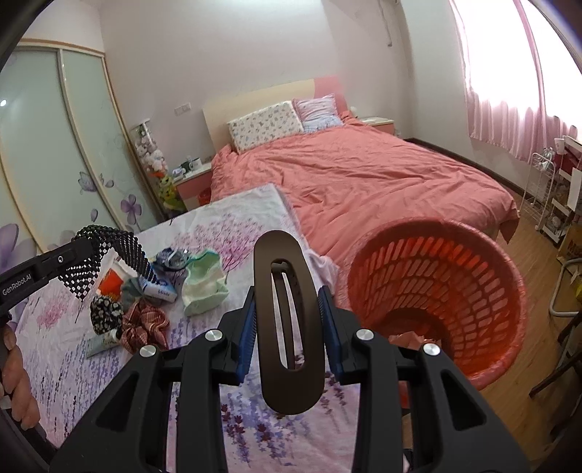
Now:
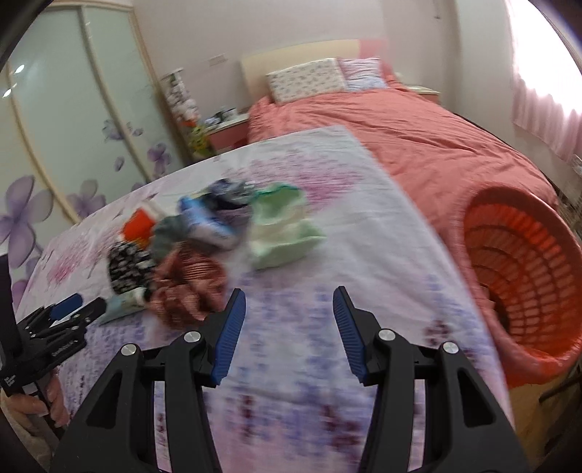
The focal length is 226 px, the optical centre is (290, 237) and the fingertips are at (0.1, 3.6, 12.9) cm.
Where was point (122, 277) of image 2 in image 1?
[101, 322]
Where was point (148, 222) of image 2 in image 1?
[118, 281]
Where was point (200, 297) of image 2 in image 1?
[150, 334]
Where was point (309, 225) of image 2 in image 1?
[221, 283]
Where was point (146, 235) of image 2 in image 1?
[117, 291]
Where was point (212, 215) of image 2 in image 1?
[159, 277]
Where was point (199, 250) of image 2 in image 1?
[150, 303]
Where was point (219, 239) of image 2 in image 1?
[164, 296]
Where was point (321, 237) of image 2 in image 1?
[226, 293]
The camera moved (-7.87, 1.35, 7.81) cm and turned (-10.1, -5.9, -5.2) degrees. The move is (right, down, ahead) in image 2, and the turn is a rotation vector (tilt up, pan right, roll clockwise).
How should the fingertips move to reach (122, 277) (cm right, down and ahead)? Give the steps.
Match in image 1: (101, 322)
Lens distortion: too large to triangulate
Depth ≈ 19.6 cm
Right of the camera ≈ -18.7 cm
Down from the camera ≈ 4.4 cm
Offset = (right, down, depth) - fingertips = (-18.7, 4.4, 19.6) - (0.1, 3.6, 12.9) = (-18.8, 0.8, 6.7) cm
Between the fingers? no
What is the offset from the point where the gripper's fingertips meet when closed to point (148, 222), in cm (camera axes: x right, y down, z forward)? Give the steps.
Match in image 1: (118, 281)
Lens distortion: too large to triangulate
Depth ≈ 25.8 cm
Right of the camera ≈ -19.0 cm
Down from the camera ≈ -2.0 cm
Offset = (right, down, depth) - fingertips = (-19.0, -2.0, 25.8) - (0.1, 3.6, 12.9) = (-19.1, -5.6, 12.9) cm
Between the fingers? no
